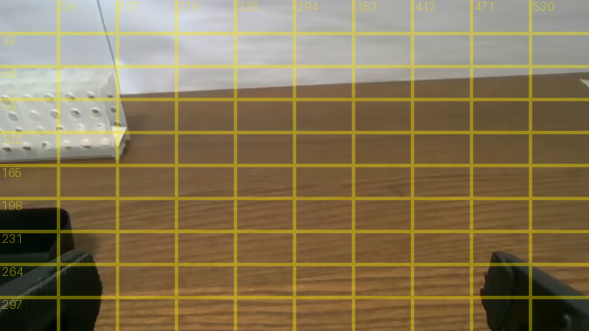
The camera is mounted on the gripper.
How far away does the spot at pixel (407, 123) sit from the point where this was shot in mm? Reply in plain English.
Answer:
Its depth is about 528 mm.
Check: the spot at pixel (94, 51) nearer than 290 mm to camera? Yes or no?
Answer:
no
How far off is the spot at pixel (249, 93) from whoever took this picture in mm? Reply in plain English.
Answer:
Close to 615 mm.
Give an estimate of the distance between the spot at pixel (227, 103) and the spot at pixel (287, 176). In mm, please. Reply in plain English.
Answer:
Close to 206 mm.
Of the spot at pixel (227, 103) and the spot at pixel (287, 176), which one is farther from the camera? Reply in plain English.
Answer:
The spot at pixel (227, 103) lies farther out.
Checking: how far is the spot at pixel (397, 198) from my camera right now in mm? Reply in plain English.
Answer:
Looks like 400 mm.
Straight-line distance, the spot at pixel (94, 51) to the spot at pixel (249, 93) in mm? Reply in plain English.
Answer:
Around 233 mm.
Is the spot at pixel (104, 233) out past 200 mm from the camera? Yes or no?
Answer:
yes
